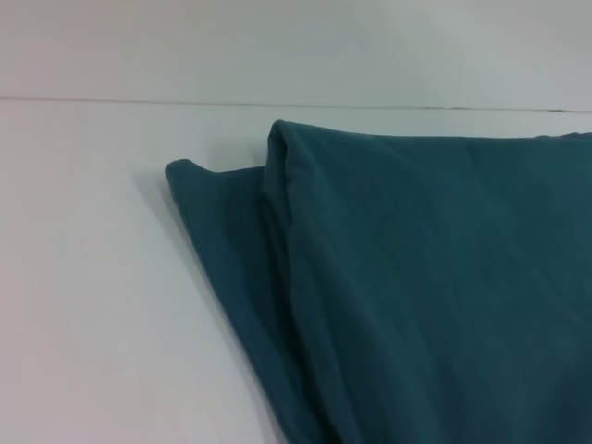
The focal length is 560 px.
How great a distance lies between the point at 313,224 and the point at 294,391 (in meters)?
0.079

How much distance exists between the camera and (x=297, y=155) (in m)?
0.291

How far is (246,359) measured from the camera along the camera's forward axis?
235 mm

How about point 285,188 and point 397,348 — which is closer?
point 397,348

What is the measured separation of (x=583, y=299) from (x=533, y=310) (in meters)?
0.040

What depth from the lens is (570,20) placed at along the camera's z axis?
688 mm

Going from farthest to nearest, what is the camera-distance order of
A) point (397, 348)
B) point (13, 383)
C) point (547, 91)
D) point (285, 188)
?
point (547, 91) → point (285, 188) → point (397, 348) → point (13, 383)

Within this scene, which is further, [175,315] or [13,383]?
[175,315]

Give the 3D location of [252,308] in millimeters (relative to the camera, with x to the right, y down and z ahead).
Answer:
(-17, 36, 247)

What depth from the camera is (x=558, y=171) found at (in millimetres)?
408

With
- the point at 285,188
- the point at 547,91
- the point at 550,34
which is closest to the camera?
the point at 285,188

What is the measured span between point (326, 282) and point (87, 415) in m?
0.108

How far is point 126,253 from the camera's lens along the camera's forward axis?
0.834 ft

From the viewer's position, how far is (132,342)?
0.225m

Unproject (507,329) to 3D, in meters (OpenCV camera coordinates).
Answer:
(0.108, 0.052, 0.283)

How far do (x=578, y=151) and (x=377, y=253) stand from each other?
24.5cm

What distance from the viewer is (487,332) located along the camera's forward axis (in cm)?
27.7

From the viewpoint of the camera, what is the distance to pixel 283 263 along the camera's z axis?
0.871 feet

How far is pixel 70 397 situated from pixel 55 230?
81mm

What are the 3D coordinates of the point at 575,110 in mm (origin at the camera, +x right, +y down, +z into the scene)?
(253, -102, 504)

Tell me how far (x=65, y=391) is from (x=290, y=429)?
0.084 metres

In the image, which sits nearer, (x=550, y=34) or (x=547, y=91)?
(x=547, y=91)

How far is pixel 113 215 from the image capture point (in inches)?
10.55
